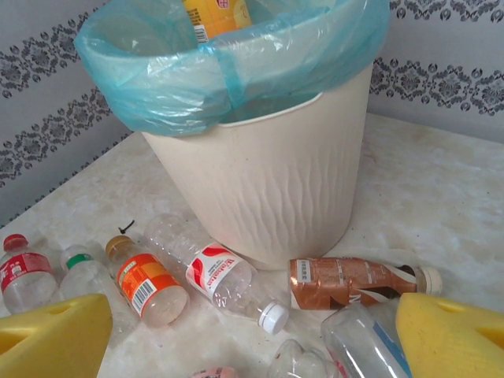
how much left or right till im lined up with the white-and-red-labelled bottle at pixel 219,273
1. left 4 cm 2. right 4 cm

1

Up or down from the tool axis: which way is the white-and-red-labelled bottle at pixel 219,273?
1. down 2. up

1

